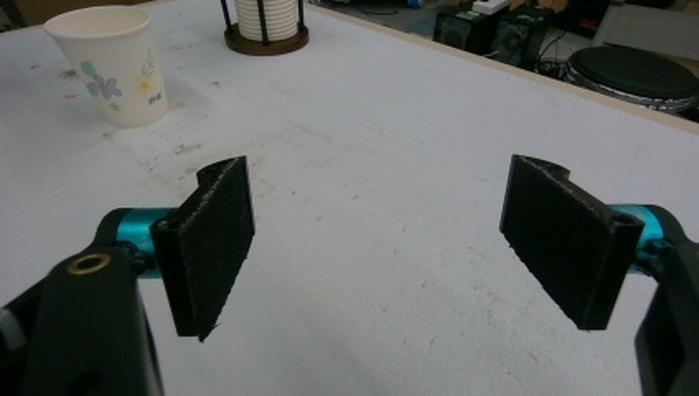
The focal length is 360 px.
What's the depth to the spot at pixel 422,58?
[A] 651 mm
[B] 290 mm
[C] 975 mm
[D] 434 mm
[D] 434 mm
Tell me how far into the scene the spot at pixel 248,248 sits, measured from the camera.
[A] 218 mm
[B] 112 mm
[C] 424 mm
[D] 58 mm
[B] 112 mm
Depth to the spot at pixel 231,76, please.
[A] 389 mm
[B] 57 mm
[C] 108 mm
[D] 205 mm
[A] 389 mm
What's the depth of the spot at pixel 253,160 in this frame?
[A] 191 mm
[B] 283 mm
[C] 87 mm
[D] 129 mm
[B] 283 mm
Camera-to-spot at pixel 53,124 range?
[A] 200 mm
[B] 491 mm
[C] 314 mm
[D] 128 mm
[C] 314 mm
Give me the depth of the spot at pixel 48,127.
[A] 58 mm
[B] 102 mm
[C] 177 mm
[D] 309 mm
[D] 309 mm
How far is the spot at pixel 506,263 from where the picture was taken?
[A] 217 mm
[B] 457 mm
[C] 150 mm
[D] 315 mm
[A] 217 mm
